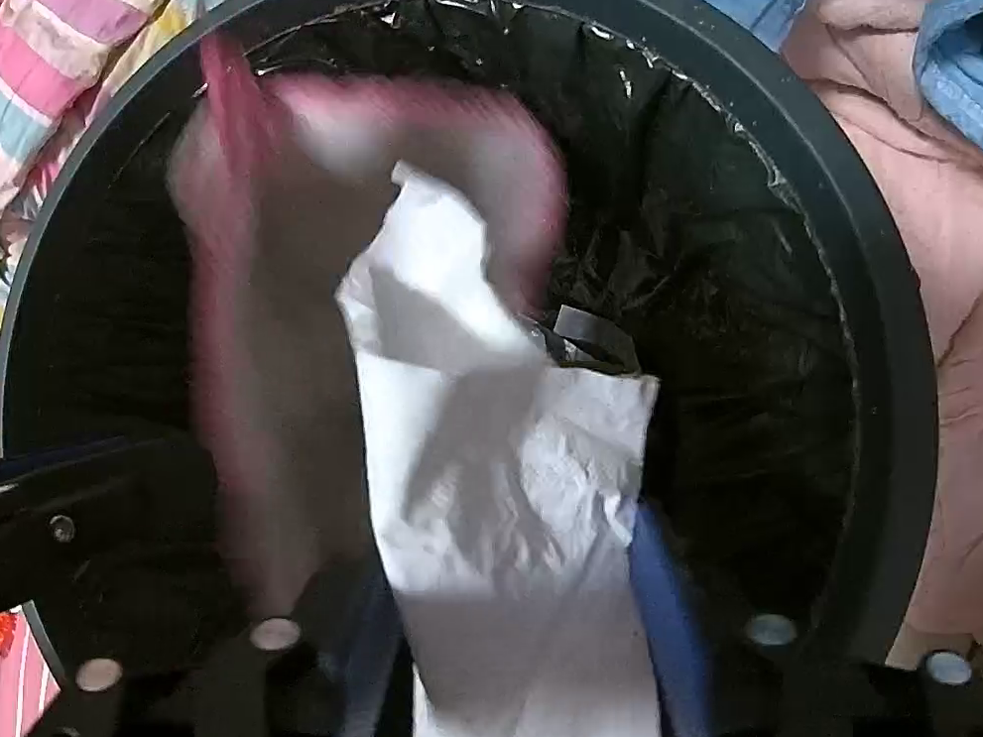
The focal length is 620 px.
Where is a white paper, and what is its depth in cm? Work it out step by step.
Location: (500, 460)
Edges: (381, 552), (632, 515)
Size in pixels = √((632 − 381)² + (552 − 515)²) = 254 px
Physical size ≈ 4.3 cm
Distance = focal length × physical size / size in pixels = 620 × 4.3 / 254 = 10.5 cm
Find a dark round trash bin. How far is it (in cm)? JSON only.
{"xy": [731, 232], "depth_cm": 16.4}
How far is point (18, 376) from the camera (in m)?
0.155
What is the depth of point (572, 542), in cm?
10.3
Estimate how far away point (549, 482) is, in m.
0.104
